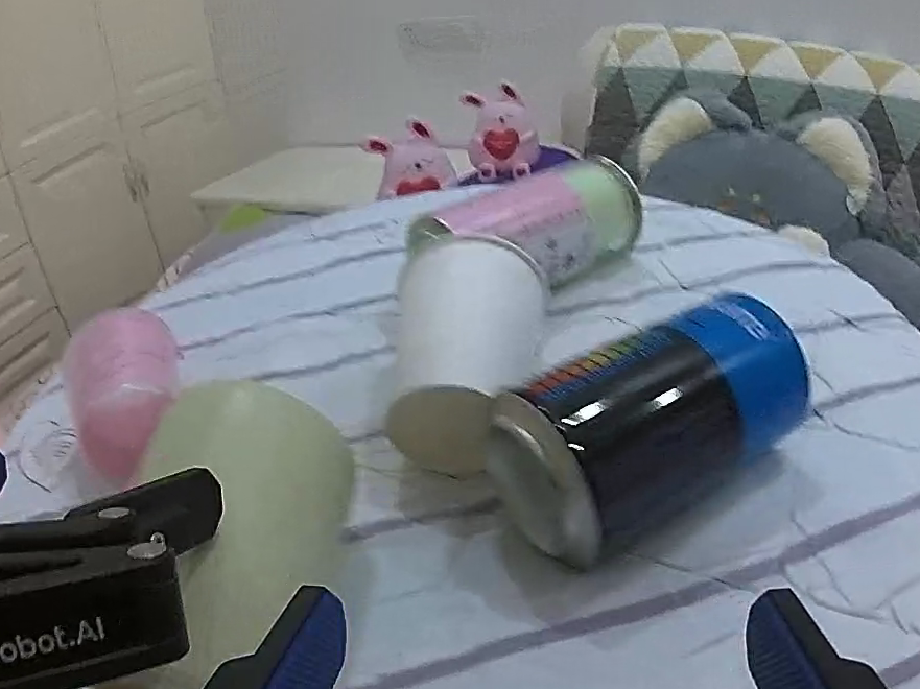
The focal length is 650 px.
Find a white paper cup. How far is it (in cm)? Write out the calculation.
Location: (470, 298)
Opposite edges: (398, 350), (536, 362)
Apparent size = sqrt((536 - 398)^2 + (362 - 350)^2) = 139 px
Real size: about 5.5 cm
Depth = focal length * real size / apparent size = 650 * 5.5 / 139 = 25.7 cm
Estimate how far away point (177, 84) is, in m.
1.53
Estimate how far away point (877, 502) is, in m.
0.22
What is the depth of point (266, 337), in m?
0.35
